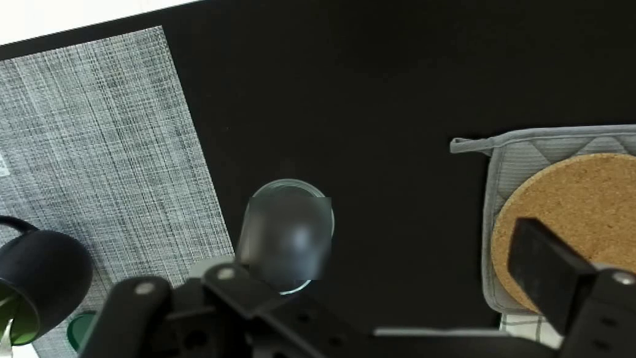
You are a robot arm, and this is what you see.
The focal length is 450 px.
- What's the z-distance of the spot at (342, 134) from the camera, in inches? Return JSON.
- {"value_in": 17.7}
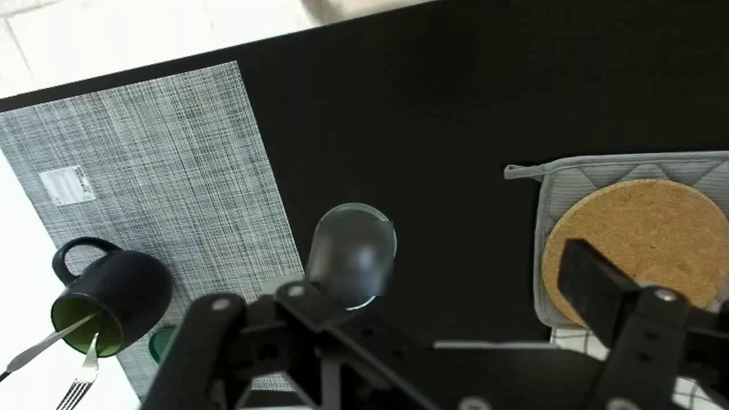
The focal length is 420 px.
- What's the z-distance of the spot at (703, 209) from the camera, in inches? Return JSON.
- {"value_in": 16.2}
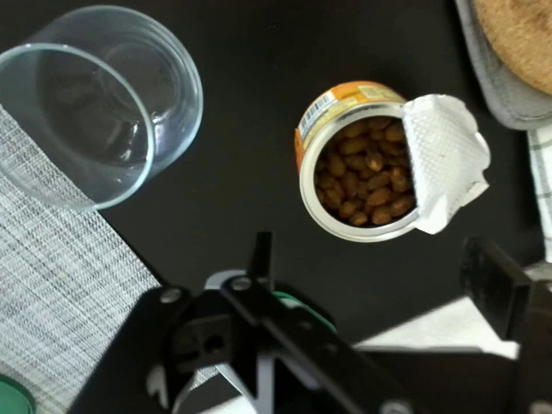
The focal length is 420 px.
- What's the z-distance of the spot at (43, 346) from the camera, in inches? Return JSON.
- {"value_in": 14.6}
